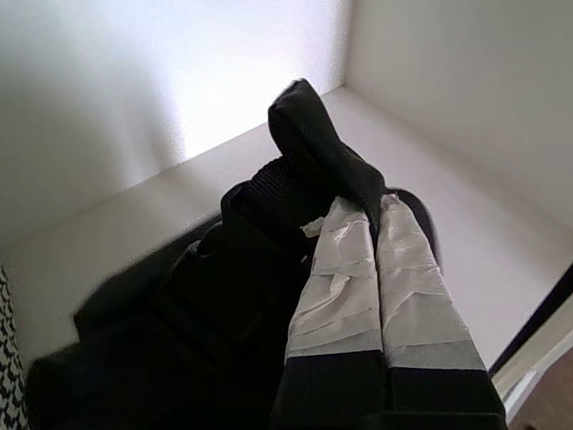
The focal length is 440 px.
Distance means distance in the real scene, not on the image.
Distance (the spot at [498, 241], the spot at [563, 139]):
158 mm
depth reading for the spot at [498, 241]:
599 mm
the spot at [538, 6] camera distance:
472 mm
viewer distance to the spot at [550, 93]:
505 mm
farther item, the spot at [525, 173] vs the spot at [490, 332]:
the spot at [525, 173]
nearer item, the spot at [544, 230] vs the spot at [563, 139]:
the spot at [563, 139]
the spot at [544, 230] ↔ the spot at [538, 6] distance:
296 mm
